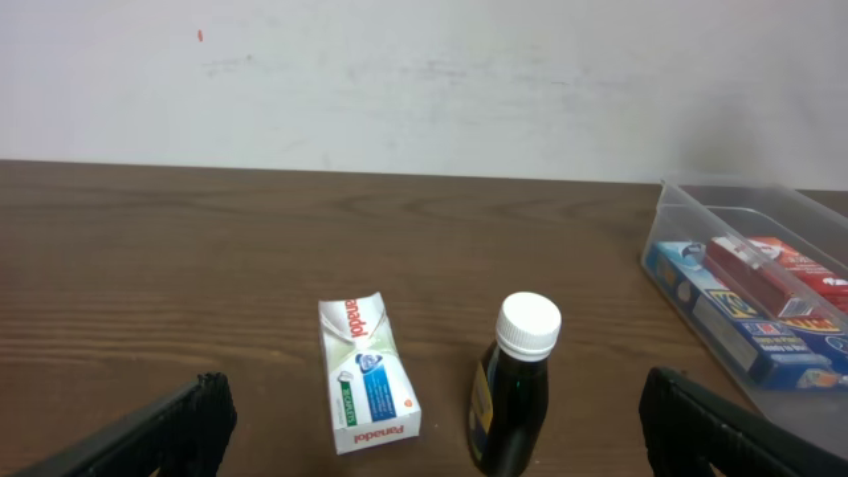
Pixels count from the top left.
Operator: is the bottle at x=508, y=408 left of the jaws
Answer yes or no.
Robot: No
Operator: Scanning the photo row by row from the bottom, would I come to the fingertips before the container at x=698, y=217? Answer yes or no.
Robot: Yes
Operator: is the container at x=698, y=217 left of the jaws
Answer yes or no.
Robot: No
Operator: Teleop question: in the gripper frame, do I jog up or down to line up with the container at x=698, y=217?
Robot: Down
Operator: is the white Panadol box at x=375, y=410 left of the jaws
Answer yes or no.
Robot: Yes
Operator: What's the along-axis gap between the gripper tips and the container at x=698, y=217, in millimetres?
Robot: 262 millimetres
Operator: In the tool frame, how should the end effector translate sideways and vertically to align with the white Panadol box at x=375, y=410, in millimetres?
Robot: 29 millimetres to the left; 125 millimetres down
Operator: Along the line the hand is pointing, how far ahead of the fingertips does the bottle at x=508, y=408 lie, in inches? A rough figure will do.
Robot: 4 inches
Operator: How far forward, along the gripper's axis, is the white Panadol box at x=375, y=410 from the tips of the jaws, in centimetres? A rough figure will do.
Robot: 11 centimetres
